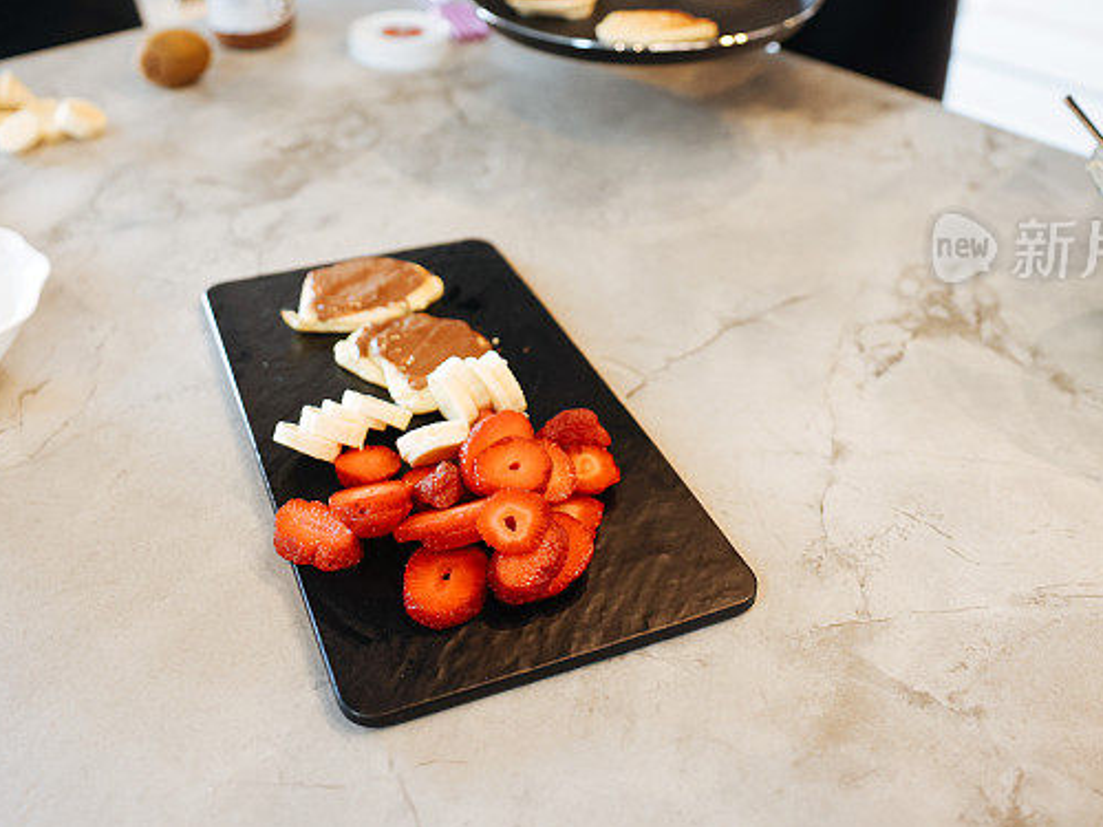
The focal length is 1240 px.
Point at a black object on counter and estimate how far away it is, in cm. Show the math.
Position in the image: (504, 642)
Edge pixels: (208, 307), (662, 638)
Size in pixels = sqrt((662 - 208)^2 + (638 - 307)^2) = 562 px
Physical size ≈ 23.3 cm
Distance = focal length * physical size / size in pixels = 1240 * 23.3 / 562 = 51.4 cm
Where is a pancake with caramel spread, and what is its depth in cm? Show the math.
Position in the image: (362, 294)
Edge pixels: (281, 314), (437, 278)
Size in pixels = sqrt((437 - 281)^2 + (314 - 278)^2) = 160 px
Physical size ≈ 8.5 cm
Distance = focal length * physical size / size in pixels = 1240 * 8.5 / 160 = 65.9 cm
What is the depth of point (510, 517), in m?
0.494
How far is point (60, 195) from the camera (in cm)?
78.3
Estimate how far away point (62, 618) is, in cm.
49.8
